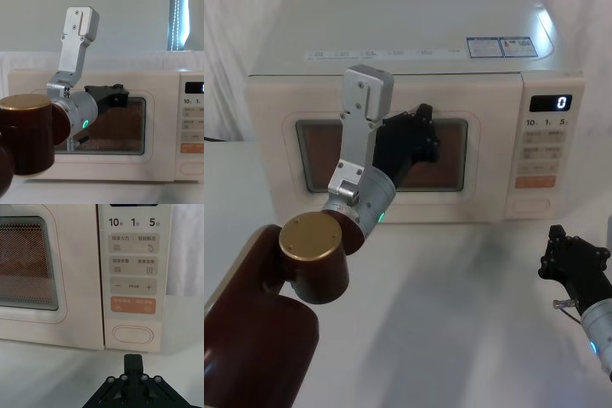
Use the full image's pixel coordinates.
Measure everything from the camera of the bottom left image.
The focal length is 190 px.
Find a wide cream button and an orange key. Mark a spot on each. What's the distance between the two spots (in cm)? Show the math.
Wide cream button: pixel (133, 334), depth ~ 26.6 cm
Orange key: pixel (133, 305), depth ~ 24.7 cm
Offset in the image plane ~ 4.3 cm
Depth offset = 26.6 - 24.7 = 1.9 cm
Total distance = sqrt(offset in the image plane**2 + depth offset**2) = sqrt(4.3**2 + 1.9**2) = 4.7 cm
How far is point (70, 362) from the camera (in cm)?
27.5
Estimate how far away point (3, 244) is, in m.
0.25
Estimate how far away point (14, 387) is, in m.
0.23
